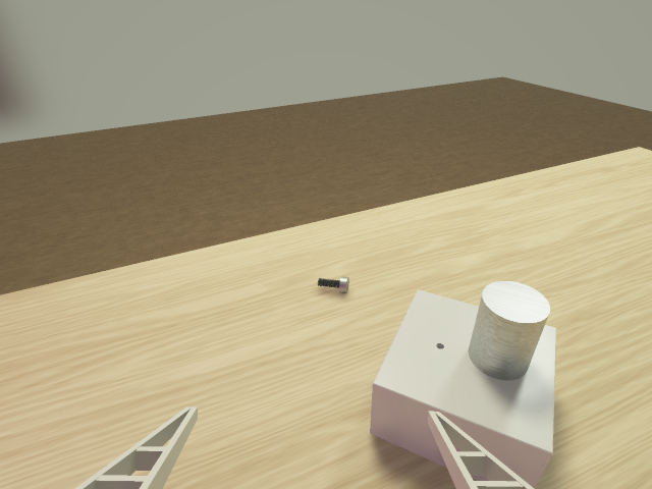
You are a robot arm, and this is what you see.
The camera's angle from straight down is 57 degrees.
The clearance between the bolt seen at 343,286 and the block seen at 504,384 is 0.071 m.
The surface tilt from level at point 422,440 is 90 degrees.
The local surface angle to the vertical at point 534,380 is 90 degrees.
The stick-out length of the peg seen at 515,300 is 0.045 m.
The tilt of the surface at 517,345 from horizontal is 90 degrees.
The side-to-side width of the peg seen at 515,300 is 0.034 m.
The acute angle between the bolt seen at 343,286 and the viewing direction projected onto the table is 76 degrees.
